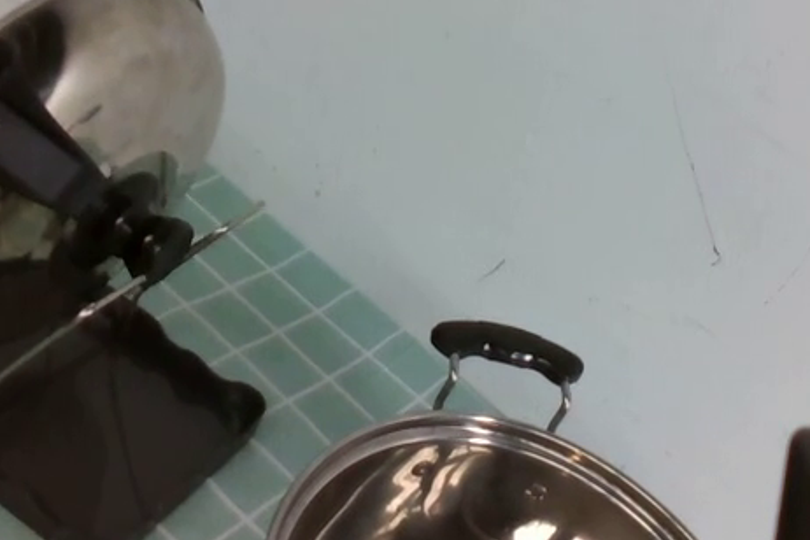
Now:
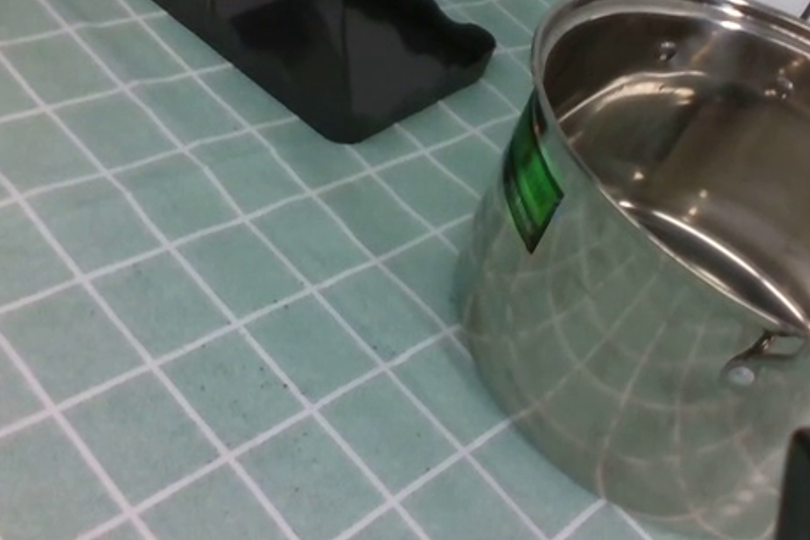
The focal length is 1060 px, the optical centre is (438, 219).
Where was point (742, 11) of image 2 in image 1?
[491, 428]
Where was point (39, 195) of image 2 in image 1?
out of view
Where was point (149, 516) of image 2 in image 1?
out of view
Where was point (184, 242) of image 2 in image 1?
out of view
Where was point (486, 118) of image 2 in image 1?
[259, 499]
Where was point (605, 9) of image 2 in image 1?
[357, 454]
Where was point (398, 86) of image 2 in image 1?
[167, 473]
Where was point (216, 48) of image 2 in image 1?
out of view
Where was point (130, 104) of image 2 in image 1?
out of view
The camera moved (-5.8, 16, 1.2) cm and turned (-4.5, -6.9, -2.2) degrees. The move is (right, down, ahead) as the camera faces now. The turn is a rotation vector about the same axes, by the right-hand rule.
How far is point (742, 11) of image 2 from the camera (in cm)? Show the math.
Same point in image 1: (491, 428)
Lens distortion: small
Corrected for the turn = (491, 428) rotated by (4.5, 6.9, 2.2) degrees = (612, 349)
Parallax in y = 349 - 11 = 338 px
Pixels from centre = 349 - 219 = 130 px
Depth = (focal length * move down - pixels from centre * move ahead) / parallax = (1060 * 16 - 130 * 1.2) / 338 = (16960 - 156) / 338 = 16804 / 338 = 49.7 cm
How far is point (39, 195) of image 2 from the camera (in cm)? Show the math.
Same point in image 1: out of view, so can't triangulate
Depth ~ 44.6 cm
